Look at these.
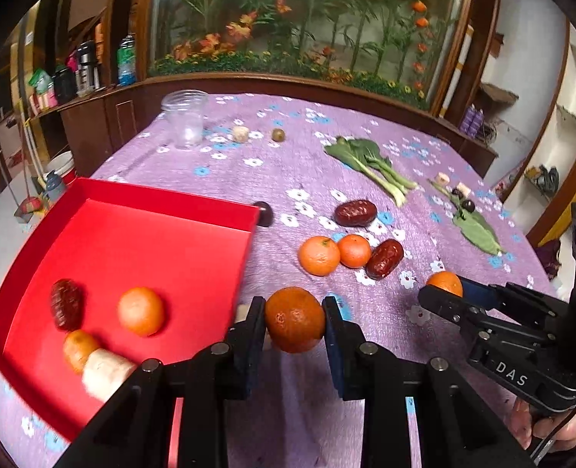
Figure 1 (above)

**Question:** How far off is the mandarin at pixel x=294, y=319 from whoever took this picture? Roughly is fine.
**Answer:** 10 cm.

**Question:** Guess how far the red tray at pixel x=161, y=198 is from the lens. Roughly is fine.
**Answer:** 21 cm.

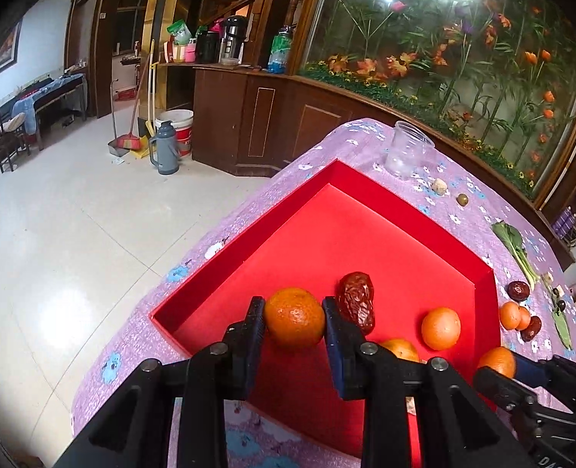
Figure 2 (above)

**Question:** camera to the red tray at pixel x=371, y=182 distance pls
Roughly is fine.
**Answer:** 24 cm.

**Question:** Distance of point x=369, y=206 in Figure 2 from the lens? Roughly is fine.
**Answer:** 25 cm.

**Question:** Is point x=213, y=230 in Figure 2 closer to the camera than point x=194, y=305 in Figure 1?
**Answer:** Nope.

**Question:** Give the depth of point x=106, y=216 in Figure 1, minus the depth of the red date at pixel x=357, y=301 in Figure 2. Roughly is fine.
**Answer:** 6 cm.

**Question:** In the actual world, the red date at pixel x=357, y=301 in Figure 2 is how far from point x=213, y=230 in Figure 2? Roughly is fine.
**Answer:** 13 cm.

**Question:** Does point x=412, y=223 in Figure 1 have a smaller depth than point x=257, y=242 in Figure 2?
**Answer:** Nope.

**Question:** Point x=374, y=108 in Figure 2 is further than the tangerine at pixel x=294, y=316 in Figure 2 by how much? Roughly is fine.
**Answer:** 99 cm.

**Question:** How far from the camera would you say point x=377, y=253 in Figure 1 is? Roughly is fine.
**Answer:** 21 cm.

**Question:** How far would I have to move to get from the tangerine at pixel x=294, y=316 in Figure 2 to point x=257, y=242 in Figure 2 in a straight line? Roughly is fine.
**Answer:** 8 cm.

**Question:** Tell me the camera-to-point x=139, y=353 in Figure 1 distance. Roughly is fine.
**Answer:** 13 cm.

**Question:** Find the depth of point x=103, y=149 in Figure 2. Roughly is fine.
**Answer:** 158 cm.

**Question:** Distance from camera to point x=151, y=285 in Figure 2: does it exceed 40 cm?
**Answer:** Yep.

